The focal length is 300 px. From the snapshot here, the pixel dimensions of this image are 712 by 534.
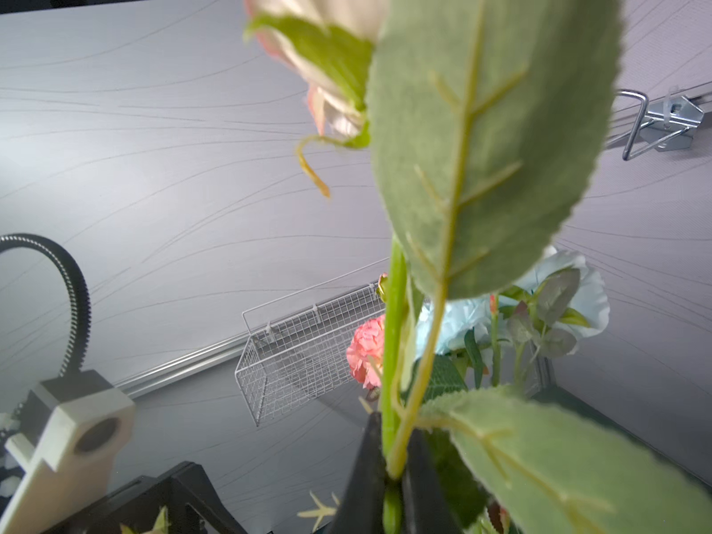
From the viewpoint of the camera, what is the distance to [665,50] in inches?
13.72

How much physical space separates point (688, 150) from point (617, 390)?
1.507 feet

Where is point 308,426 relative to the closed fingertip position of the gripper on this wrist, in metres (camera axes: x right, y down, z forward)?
(-0.105, 0.259, 0.543)

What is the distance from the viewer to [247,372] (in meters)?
0.59

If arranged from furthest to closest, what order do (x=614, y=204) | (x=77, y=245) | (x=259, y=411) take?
1. (x=259, y=411)
2. (x=77, y=245)
3. (x=614, y=204)

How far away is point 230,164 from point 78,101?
21.7 cm

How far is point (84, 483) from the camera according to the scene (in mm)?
198

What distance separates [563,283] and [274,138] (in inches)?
20.62

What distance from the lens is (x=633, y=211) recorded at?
1.450ft

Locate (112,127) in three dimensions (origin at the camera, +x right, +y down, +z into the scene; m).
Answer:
(-0.378, -0.203, 0.503)

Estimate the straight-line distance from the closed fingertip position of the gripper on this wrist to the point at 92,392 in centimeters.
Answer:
19.2

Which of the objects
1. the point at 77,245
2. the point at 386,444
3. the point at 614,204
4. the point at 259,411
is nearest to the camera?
the point at 386,444

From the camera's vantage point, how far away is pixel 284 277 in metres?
0.59

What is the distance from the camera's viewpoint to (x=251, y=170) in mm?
555

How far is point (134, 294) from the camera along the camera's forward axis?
0.54 metres

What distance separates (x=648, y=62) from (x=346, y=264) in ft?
1.80

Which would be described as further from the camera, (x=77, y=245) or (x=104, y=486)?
(x=77, y=245)

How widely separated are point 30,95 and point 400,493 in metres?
0.69

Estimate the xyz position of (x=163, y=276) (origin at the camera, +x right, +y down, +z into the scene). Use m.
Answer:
(-0.326, 0.014, 0.547)

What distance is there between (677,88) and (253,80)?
24.81 inches

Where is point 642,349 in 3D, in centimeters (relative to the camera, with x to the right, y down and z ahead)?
(52.3, 14.1, 49.9)

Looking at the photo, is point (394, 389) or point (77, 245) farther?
point (77, 245)

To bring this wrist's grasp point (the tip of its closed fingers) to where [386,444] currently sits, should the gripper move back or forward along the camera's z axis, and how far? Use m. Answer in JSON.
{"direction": "back", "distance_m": 0.018}

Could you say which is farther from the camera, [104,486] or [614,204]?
[614,204]

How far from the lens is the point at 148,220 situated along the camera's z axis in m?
0.53

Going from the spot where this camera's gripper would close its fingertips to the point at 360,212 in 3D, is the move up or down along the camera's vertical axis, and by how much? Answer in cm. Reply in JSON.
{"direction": "up", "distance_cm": 15.4}

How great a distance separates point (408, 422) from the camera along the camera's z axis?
7.8 centimetres
